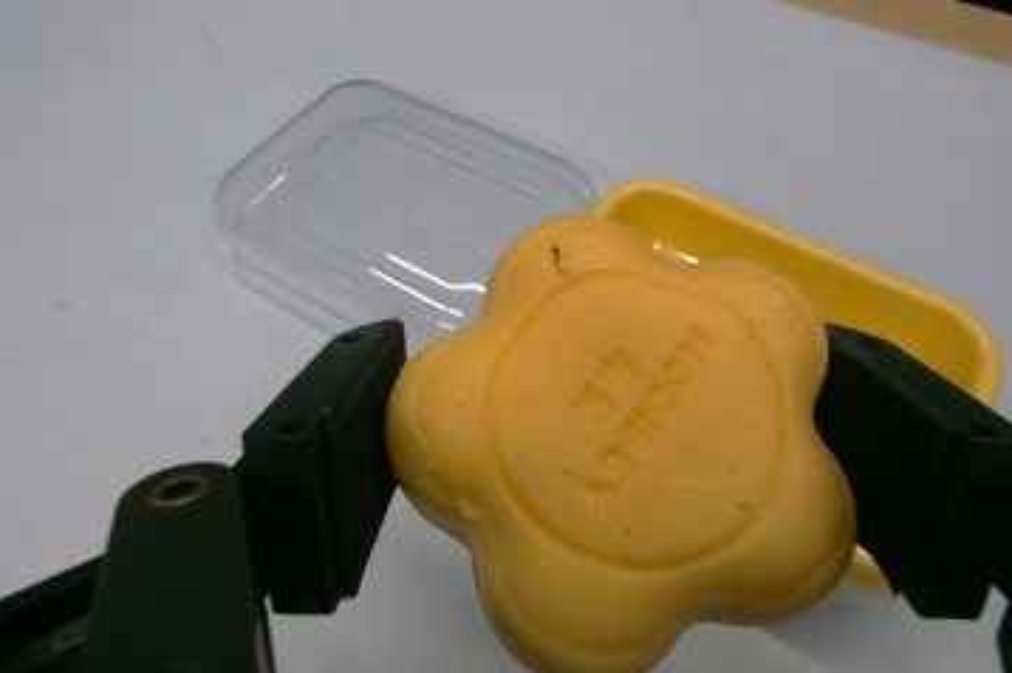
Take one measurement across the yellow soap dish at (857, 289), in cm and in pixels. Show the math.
Real size ≈ 12.3 cm
Edge pixels: (620, 186), (998, 365)
Size in the image = sqrt((998 - 620)^2 + (365 - 186)^2) = 418 px
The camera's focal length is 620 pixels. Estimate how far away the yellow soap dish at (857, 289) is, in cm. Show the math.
Depth = focal length * real size / size in the image = 620 * 12.3 / 418 = 18.2 cm
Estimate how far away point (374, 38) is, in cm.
31.2
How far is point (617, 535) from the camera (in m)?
0.069
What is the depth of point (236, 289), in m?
0.229
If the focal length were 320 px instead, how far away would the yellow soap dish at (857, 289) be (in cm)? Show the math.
Depth = focal length * real size / size in the image = 320 * 12.3 / 418 = 9.4 cm
